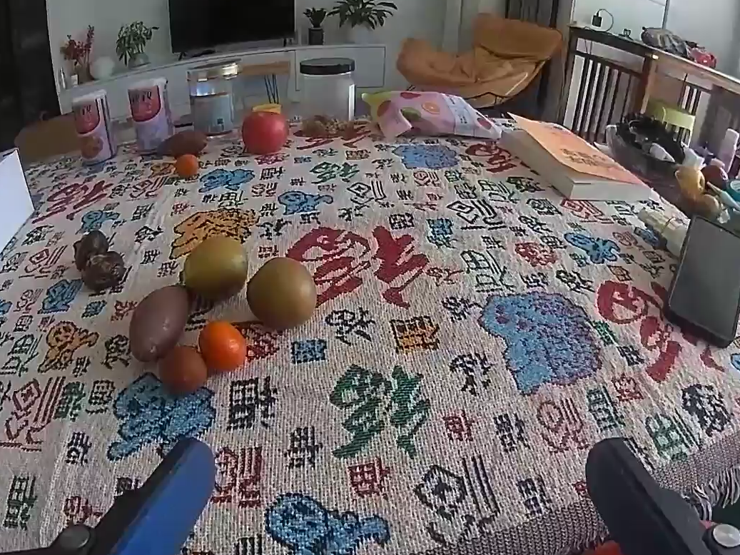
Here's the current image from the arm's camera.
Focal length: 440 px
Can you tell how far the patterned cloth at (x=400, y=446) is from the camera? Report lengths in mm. I'd say 238 mm.
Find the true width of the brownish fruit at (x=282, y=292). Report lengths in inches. Roughly 1.9 in.
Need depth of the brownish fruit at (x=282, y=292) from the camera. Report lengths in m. It's about 0.282 m away.
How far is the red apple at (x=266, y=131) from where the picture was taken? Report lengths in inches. About 21.4 in from the camera.
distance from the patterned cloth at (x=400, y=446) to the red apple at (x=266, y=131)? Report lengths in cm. Just about 47.9 cm.
